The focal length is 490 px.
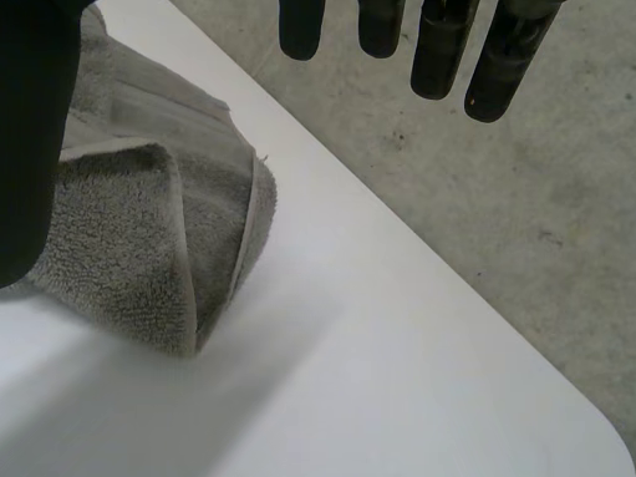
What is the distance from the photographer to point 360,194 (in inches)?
24.49

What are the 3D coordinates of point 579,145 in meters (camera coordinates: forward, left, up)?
(0.545, -0.280, 0.101)

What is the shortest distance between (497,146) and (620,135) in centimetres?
11.9

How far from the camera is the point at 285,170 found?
56.1 centimetres

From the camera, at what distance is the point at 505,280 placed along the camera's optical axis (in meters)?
0.617

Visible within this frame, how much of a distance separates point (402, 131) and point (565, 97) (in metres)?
0.177

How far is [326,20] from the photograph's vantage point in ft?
1.999

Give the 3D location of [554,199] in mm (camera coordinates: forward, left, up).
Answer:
(569, -265, 44)

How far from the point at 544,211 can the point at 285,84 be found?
1.173 ft

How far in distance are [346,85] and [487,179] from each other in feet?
0.682

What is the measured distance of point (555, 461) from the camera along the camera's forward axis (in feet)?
1.556

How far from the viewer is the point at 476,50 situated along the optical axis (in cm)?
55.5

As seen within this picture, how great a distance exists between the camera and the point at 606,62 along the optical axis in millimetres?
514

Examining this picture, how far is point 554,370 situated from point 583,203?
0.206 meters

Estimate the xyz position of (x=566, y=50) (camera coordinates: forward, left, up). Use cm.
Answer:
(52.3, -25.8, 19.6)

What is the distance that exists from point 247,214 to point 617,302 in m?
0.455

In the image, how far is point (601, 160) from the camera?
0.541m

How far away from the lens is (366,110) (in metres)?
0.623
